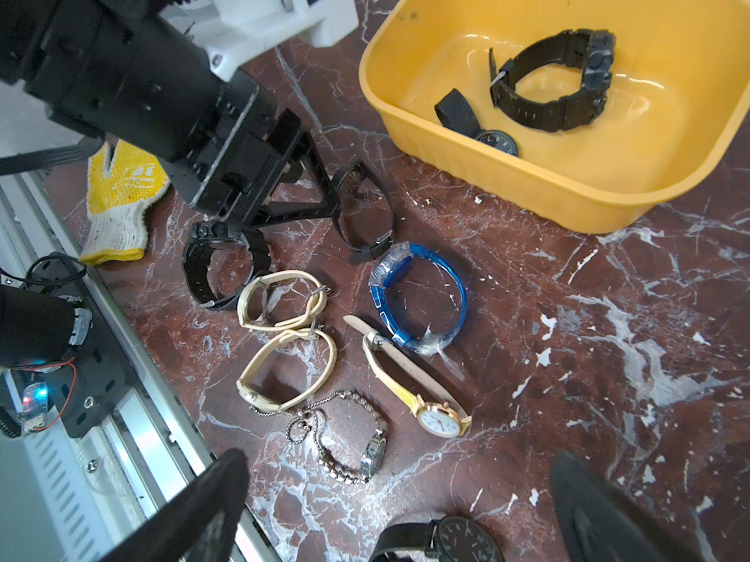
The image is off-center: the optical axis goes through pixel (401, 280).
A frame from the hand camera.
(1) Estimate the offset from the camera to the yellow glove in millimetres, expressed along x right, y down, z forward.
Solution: (-313, -113, 368)
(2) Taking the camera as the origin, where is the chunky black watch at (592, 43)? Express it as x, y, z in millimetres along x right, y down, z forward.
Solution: (138, -157, 223)
